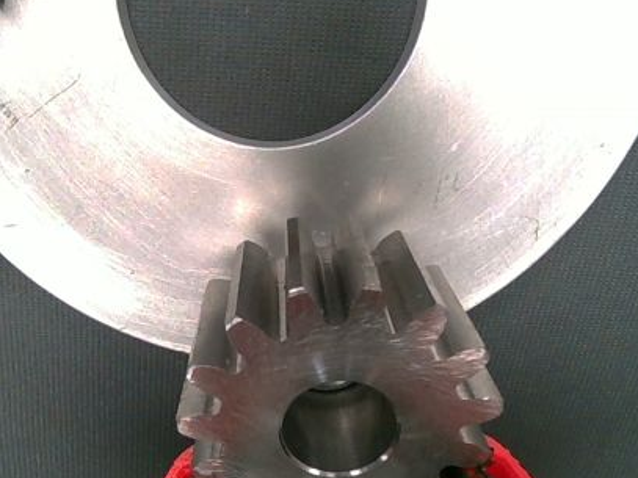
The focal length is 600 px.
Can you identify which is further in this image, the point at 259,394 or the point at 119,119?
the point at 119,119

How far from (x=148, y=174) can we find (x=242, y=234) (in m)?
0.020

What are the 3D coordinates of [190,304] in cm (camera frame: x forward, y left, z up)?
(11.5, 2.5, -1.3)

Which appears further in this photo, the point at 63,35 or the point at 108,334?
the point at 108,334

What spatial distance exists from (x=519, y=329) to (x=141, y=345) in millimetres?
80

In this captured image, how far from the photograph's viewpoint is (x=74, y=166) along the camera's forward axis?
0.347ft

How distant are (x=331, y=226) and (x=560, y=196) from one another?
0.138 ft

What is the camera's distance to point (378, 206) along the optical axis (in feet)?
0.367

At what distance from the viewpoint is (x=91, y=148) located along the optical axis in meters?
0.105

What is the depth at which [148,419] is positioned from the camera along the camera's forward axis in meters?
0.130

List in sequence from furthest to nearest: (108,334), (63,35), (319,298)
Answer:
(108,334), (63,35), (319,298)

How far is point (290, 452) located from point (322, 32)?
7.0 centimetres

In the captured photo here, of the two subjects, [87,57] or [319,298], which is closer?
[319,298]

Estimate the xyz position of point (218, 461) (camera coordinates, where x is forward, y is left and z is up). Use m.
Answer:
(0.074, 0.013, -0.028)

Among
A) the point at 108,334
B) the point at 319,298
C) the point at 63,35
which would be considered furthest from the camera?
the point at 108,334

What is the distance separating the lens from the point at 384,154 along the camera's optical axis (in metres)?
0.109

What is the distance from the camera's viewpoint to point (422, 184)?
111 millimetres

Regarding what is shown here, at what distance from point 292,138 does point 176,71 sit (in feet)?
0.078

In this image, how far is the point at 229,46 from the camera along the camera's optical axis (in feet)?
0.350

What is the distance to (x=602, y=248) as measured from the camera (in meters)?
0.124

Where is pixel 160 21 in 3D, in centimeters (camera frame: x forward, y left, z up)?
(10.5, 2.7, 3.7)

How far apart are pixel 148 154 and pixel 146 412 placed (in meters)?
0.059

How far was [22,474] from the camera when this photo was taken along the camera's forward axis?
0.133 metres
